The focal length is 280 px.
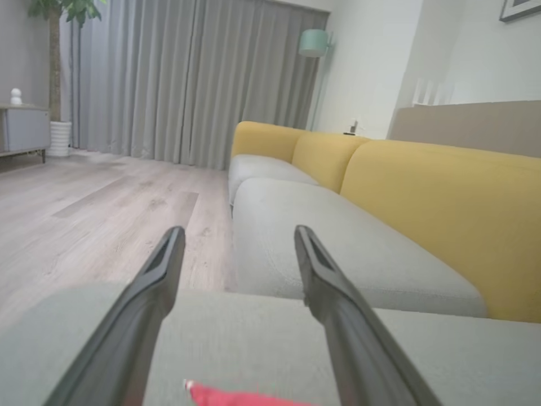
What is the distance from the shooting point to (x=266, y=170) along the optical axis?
1.876 metres

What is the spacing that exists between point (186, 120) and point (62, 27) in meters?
1.626

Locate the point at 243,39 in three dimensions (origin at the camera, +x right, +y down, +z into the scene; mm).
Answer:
(-328, -1929, 3285)

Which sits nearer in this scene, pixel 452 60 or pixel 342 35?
pixel 452 60

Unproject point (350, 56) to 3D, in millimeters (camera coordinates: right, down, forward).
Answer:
(718, -1334, 2635)

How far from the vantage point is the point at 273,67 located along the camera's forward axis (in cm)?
343.5

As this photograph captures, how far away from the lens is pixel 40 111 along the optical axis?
6.873ft

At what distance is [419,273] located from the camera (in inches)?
27.48

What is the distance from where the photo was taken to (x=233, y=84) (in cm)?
339.8

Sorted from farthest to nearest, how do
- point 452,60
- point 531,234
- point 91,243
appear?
point 452,60 > point 91,243 > point 531,234

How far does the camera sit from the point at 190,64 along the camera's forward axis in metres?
3.246

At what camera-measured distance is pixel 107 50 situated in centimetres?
303.5

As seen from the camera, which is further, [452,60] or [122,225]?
[452,60]

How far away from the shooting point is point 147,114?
10.823 ft

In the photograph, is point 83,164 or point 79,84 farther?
point 79,84

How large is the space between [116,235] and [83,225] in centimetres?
22.1

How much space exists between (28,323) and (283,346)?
0.312 metres

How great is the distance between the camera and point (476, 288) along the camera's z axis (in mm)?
765

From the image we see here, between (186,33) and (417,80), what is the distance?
102.76 inches

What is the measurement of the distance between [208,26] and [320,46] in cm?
132.6

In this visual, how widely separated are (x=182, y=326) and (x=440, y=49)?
6.934ft

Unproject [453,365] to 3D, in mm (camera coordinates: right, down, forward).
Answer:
(228, 202, 350)

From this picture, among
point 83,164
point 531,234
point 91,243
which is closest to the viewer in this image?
point 531,234
